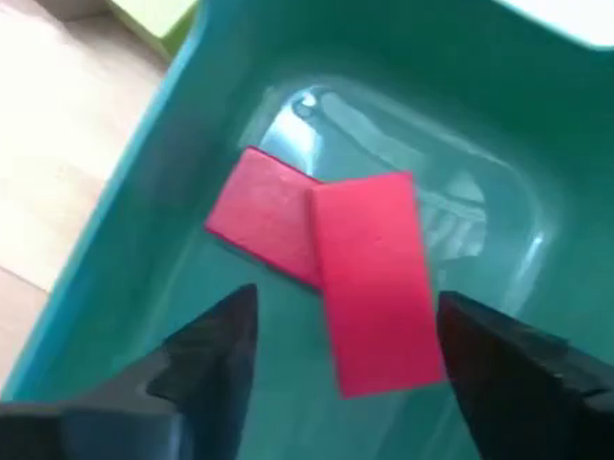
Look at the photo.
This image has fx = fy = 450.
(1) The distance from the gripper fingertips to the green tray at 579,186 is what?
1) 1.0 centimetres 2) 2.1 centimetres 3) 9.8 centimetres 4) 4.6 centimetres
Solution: 3) 9.8 centimetres
